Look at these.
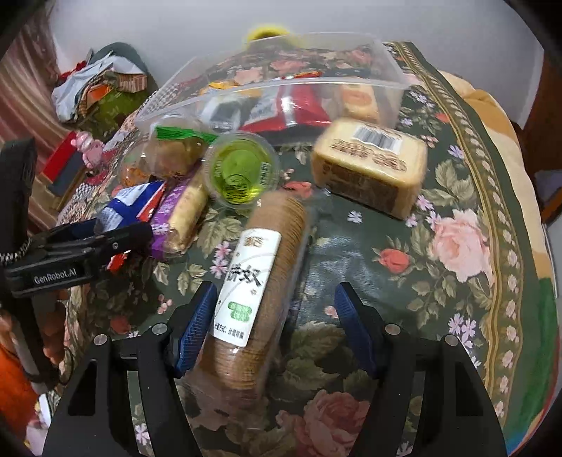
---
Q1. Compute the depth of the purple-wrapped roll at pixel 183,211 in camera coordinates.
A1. 15.3 centimeters.

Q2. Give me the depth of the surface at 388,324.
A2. 7.3 centimeters.

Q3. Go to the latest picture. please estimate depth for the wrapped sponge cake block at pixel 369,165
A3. 11.5 centimeters.

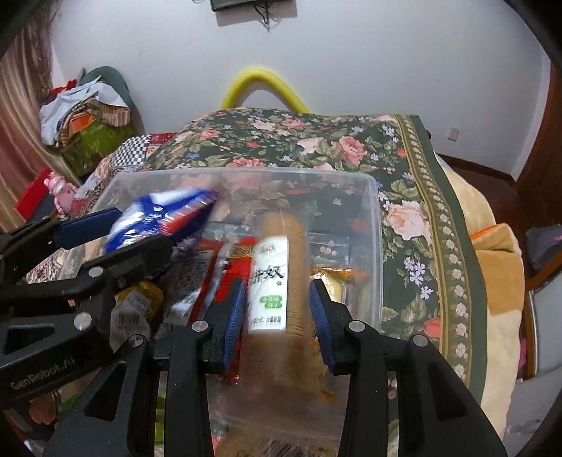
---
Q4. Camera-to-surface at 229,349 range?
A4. 7.3 centimeters.

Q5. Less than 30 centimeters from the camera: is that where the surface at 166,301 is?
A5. Yes.

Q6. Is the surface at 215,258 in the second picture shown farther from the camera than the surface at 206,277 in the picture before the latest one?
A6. Yes.

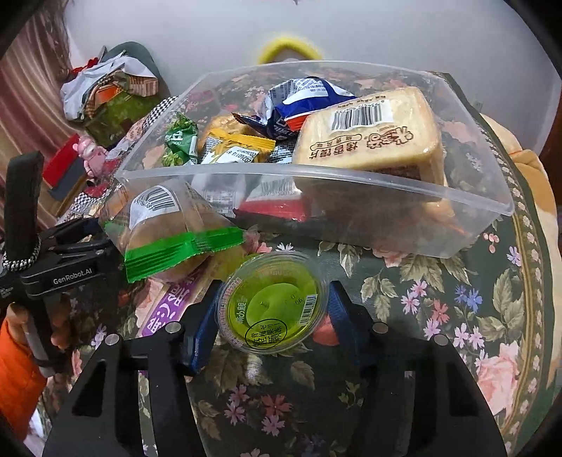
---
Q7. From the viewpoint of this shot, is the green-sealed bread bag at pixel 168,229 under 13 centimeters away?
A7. Yes.

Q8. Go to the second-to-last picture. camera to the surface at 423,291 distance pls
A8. 15.3 centimeters.

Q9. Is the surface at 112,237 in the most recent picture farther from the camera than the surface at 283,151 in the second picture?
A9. No.

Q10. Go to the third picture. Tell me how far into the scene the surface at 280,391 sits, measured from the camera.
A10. 9.6 centimeters.

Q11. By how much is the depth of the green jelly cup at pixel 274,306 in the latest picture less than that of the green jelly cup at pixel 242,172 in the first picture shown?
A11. 5.3 centimeters.

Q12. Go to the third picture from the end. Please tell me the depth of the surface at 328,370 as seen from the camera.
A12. 9.8 centimeters.

